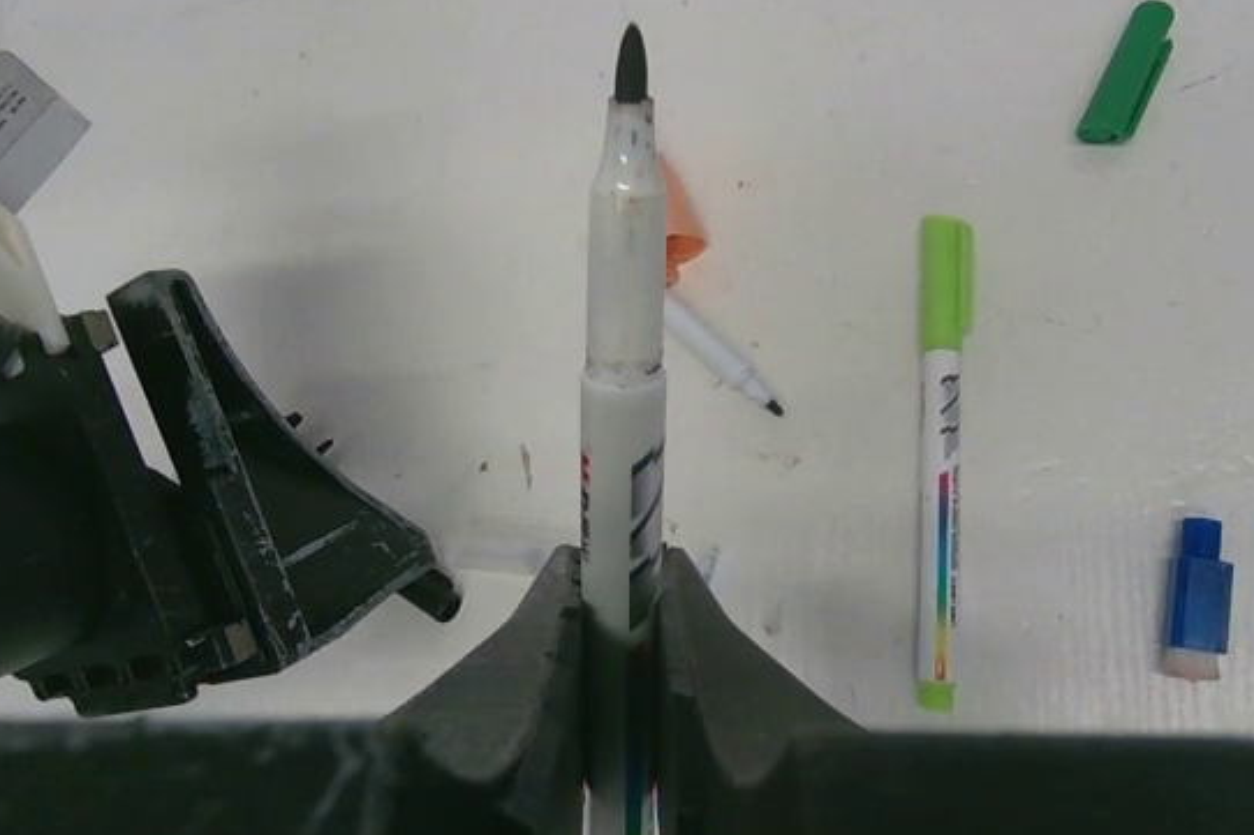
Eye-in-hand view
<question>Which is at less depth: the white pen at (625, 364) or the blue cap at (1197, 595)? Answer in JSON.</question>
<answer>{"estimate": "white pen"}</answer>
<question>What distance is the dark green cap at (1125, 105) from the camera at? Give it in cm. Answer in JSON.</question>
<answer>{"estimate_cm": 25.1}</answer>
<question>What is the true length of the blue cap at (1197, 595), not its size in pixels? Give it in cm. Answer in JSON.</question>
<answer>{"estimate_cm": 4.0}</answer>
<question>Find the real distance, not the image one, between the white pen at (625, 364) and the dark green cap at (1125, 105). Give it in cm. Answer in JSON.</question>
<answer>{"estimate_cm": 22.6}</answer>
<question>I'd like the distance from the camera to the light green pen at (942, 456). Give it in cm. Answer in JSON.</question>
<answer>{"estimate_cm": 24.9}</answer>
